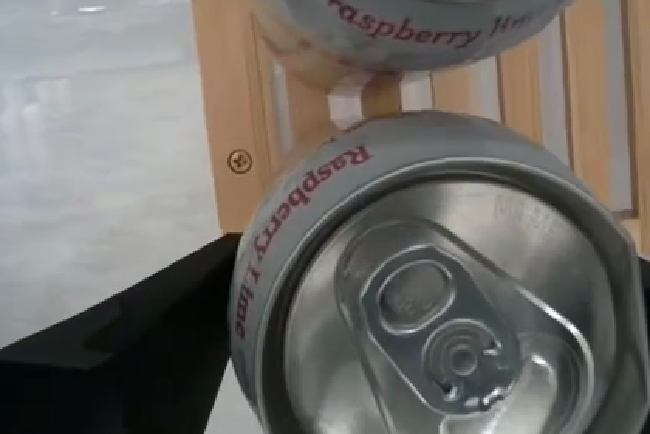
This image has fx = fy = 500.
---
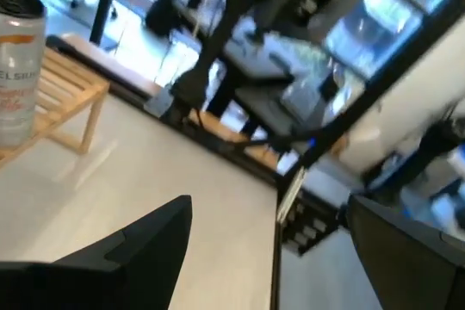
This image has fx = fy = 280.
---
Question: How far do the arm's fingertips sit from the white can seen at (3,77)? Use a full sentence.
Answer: The distance separating the white can seen at (3,77) from the fingertips is 278 mm.

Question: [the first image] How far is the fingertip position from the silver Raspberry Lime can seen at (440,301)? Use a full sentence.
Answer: The distance from the fingertips to the silver Raspberry Lime can seen at (440,301) is 41 mm.

